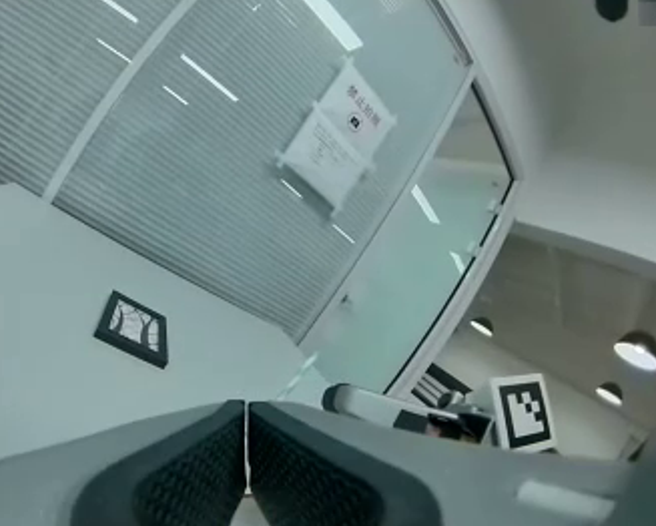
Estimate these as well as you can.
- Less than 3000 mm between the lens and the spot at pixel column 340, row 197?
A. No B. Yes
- B
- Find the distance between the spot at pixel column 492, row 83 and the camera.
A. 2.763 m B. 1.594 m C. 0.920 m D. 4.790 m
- B
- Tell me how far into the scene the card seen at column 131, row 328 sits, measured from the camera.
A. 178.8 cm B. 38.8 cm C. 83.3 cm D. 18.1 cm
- B
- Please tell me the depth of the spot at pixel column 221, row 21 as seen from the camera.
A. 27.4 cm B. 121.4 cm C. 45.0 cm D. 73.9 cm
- D
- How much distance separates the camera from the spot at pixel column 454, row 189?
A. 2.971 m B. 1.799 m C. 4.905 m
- B
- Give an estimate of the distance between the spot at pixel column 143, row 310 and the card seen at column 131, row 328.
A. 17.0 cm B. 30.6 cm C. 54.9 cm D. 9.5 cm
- D
